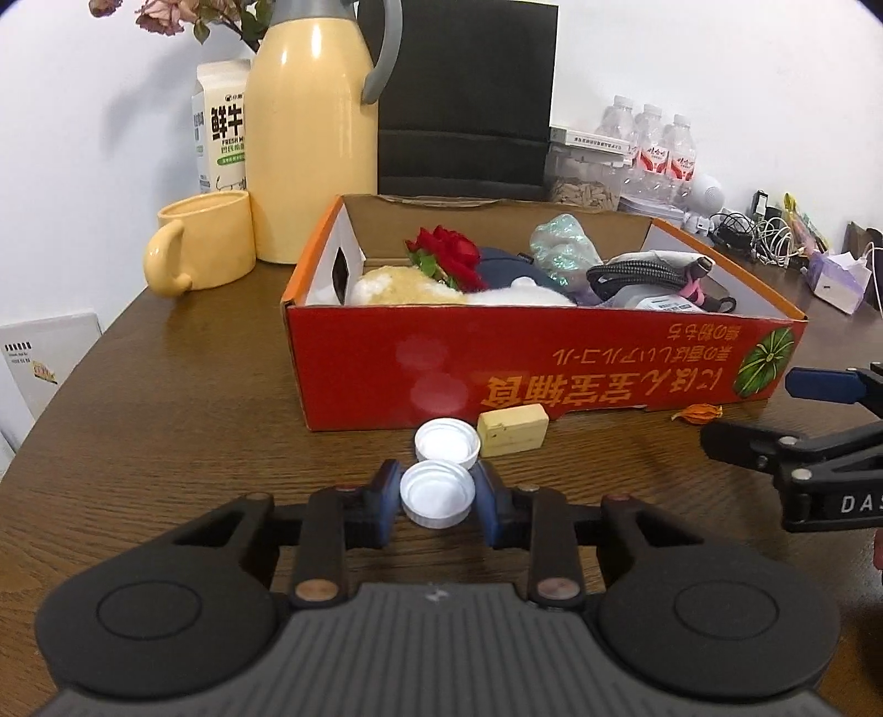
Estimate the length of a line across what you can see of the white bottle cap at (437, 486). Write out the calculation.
Actual size ≈ 2.6 cm
Opposite edges: (437, 460), (437, 529)
Size in pixels = 529 - 460 = 69 px
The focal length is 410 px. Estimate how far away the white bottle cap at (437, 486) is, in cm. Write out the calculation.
Depth = focal length · actual size / size in pixels = 410 · 2.6 / 69 = 15.4 cm
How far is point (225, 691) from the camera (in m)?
0.03
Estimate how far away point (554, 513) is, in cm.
8.9
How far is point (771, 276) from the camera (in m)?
0.54
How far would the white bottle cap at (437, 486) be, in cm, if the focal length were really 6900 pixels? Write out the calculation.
Depth = focal length · actual size / size in pixels = 6900 · 2.6 / 69 = 260.0 cm
